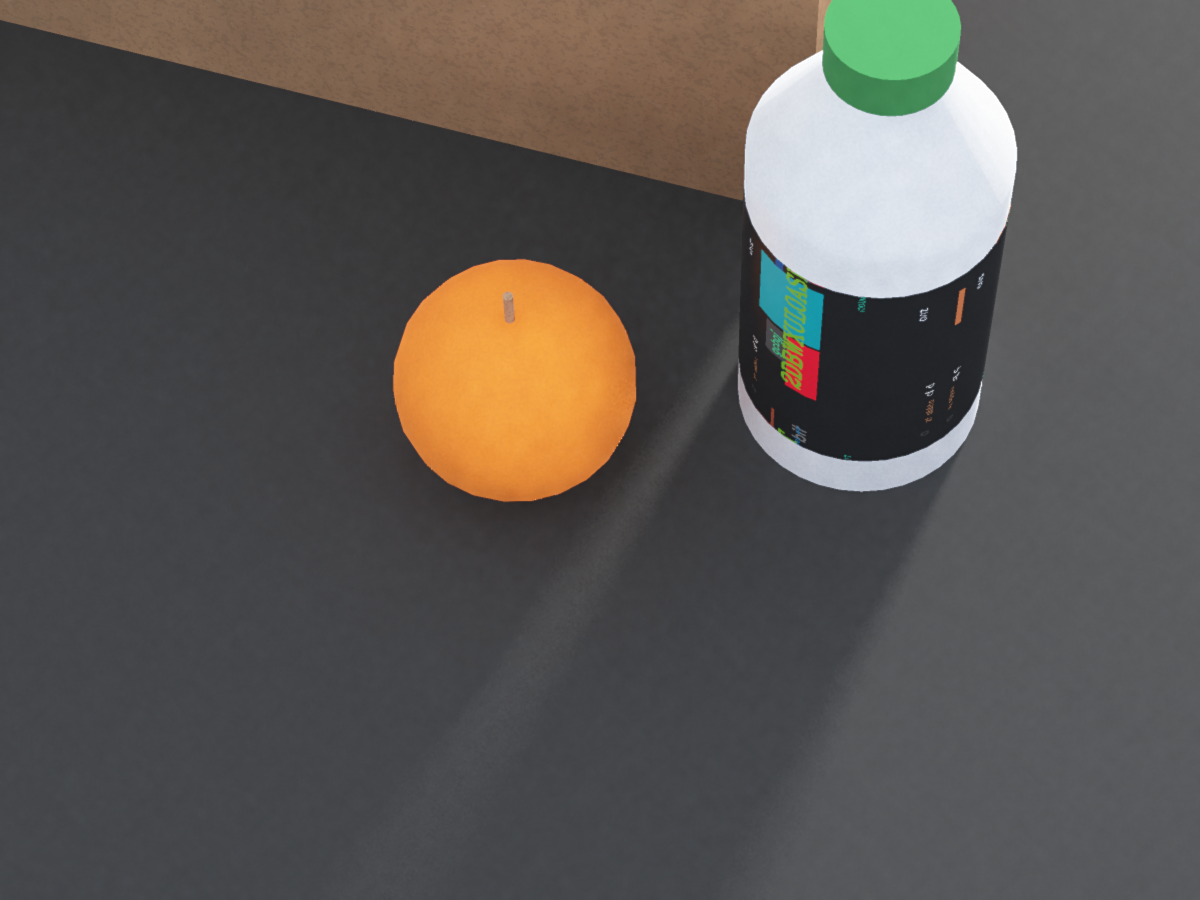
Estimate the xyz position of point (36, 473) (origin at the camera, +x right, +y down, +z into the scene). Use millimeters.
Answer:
(-146, 6, 792)

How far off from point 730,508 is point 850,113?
13.7cm

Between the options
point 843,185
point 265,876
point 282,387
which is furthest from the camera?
point 282,387

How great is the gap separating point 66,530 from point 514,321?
0.434 feet

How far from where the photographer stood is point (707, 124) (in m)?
0.807

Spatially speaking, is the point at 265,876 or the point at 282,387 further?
the point at 282,387

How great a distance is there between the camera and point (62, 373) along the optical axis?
0.807m

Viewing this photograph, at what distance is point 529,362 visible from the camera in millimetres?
741

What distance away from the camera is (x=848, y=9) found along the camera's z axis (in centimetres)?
67.4

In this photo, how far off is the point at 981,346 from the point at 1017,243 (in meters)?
0.076

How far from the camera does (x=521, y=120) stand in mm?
832

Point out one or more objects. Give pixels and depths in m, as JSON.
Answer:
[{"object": "bottle", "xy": [872, 248], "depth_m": 0.693}]

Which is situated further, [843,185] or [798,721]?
[798,721]

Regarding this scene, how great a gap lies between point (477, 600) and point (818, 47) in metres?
0.164

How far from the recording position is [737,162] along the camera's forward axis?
0.817 m

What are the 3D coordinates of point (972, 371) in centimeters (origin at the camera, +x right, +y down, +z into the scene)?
(9.2, -1.9, 75.9)

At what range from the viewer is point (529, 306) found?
748 mm

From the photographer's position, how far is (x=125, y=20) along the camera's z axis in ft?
2.789
